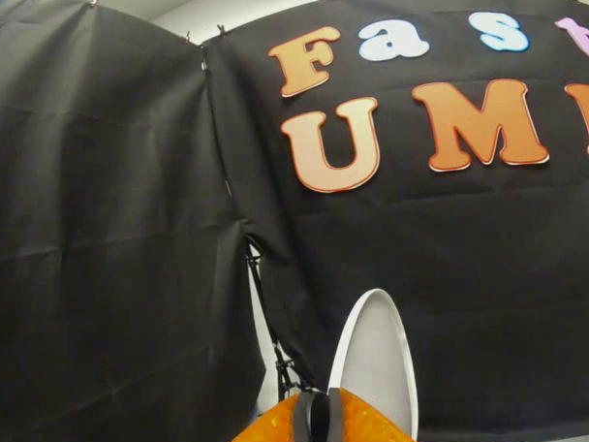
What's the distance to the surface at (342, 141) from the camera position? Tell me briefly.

About 940 millimeters from the camera.

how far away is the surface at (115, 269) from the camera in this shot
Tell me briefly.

It's about 660 millimeters away.

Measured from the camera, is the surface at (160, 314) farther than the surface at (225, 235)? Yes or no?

no

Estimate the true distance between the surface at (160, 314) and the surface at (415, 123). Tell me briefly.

About 921 millimeters, straight-line.

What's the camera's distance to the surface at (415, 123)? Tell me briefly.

Its depth is about 835 millimeters.

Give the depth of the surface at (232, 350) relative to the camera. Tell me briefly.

The camera is 938 millimeters from the surface at (232, 350).

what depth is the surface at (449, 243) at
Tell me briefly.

Around 815 millimeters.

